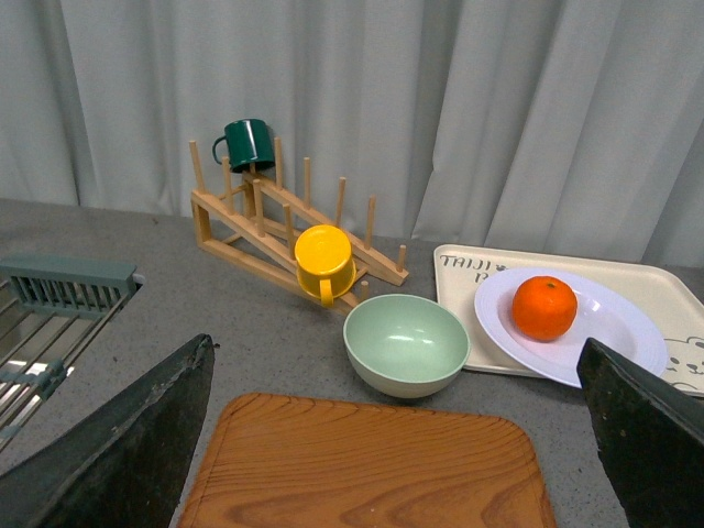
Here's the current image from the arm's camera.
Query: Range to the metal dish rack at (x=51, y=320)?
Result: 633 millimetres
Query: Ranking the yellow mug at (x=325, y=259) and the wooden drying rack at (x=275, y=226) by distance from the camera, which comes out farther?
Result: the wooden drying rack
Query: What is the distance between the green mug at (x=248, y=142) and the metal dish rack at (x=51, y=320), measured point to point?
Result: 390 millimetres
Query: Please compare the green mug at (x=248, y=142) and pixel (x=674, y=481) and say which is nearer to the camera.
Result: pixel (x=674, y=481)
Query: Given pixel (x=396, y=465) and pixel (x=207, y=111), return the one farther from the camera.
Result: pixel (x=207, y=111)
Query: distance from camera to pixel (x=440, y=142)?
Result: 655 millimetres
